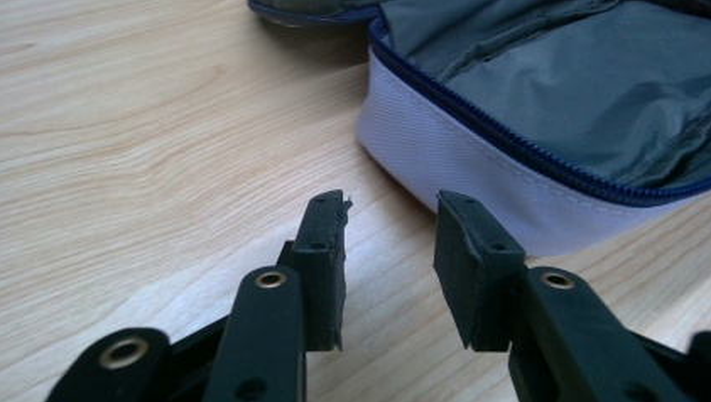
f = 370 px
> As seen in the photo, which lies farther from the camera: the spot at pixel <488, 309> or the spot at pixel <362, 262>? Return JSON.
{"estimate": "spot at pixel <362, 262>"}
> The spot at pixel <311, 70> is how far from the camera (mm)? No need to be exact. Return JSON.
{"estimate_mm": 180}
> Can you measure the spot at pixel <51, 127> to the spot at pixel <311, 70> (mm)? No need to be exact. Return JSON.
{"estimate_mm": 114}
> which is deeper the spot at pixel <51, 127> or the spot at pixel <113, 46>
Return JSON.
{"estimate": "spot at pixel <113, 46>"}
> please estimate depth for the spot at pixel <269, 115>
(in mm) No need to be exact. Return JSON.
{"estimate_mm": 161}
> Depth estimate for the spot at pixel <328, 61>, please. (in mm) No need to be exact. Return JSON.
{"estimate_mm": 184}
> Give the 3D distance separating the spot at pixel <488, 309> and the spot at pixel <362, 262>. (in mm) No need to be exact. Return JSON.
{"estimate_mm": 58}
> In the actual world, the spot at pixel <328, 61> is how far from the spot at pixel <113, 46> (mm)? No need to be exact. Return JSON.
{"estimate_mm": 108}
